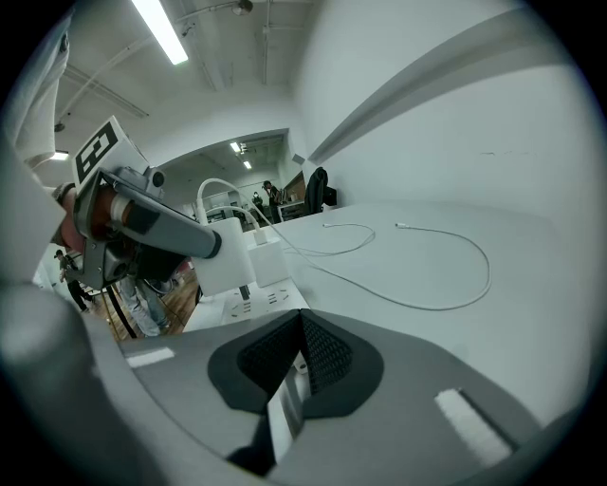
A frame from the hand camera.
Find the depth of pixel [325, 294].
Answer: 7.3 in
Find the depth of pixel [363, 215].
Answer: 22.7 in
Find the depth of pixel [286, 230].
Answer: 24.3 in
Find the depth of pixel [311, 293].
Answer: 7.6 in
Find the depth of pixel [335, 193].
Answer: 72.4 in
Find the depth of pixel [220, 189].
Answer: 192.3 in
